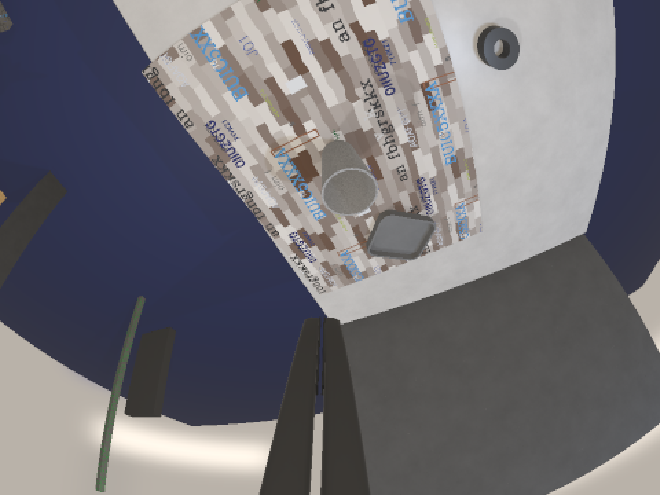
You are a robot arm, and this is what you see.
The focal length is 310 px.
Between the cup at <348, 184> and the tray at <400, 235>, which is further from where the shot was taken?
Checking the tray at <400, 235> against the cup at <348, 184>, the farther from the camera turns out to be the tray.

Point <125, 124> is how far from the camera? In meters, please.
The range from the camera to point <125, 124> is 1.128 meters.

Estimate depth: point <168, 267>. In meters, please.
The distance from the camera to point <168, 267> is 1.811 meters.

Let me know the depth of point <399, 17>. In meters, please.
The depth of point <399, 17> is 0.325 meters.

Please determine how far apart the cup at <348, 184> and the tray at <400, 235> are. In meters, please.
Straight-line distance, the cup at <348, 184> to the tray at <400, 235>: 0.204 meters.

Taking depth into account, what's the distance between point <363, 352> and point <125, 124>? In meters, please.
The real-world distance between point <363, 352> and point <125, 124> is approximately 1.401 meters.

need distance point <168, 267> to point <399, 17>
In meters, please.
A string stretched from point <168, 267> to point <399, 17> would measure 1.937 meters.

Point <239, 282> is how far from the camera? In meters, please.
The distance between the lens and point <239, 282> is 1.985 meters.

